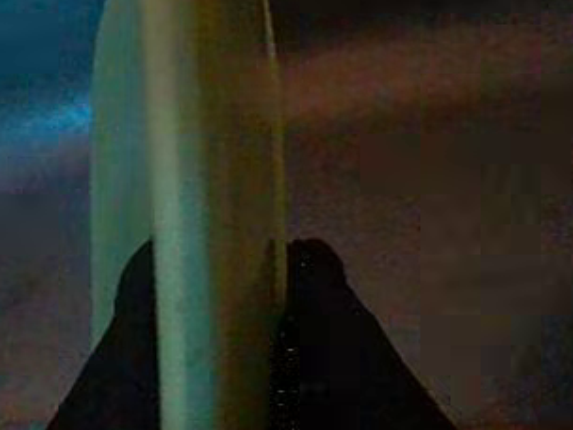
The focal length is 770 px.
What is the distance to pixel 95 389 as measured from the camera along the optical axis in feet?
0.219

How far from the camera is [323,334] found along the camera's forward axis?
0.075 meters

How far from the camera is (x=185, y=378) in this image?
0.191ft

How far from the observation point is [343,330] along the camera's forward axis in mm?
76
